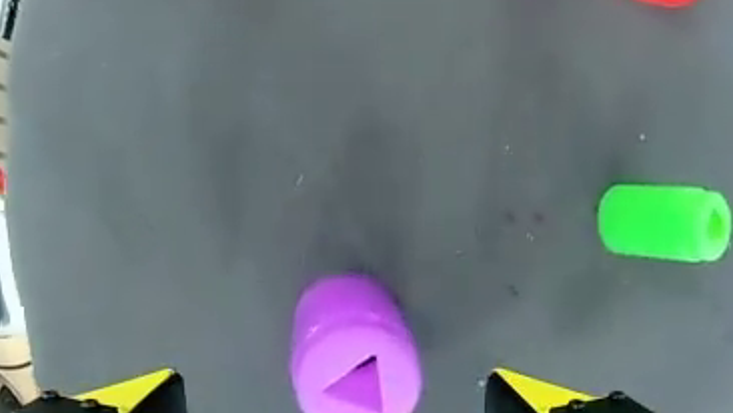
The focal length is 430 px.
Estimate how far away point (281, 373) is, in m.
0.15
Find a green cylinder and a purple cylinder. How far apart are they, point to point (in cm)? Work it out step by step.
Green cylinder: at (681, 223), depth ~ 10.5 cm
Purple cylinder: at (357, 363), depth ~ 9.2 cm
Offset in the image plane ~ 10.9 cm
Depth offset = 10.5 - 9.2 = 1.3 cm
Distance = sqrt(offset in the image plane**2 + depth offset**2) = sqrt(10.9**2 + 1.3**2) = 11.0 cm
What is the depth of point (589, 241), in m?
0.15
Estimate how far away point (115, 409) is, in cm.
7.0
